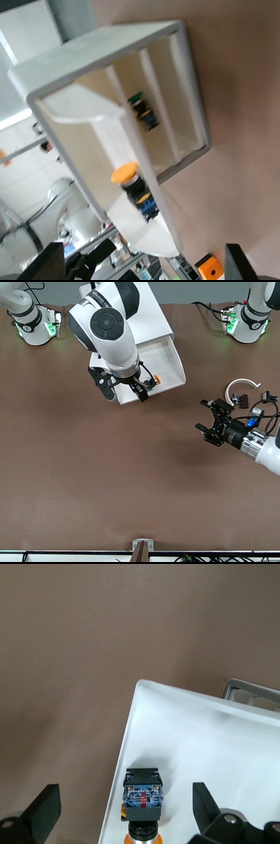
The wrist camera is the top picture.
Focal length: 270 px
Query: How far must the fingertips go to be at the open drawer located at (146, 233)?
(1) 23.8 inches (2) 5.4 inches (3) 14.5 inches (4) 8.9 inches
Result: 3
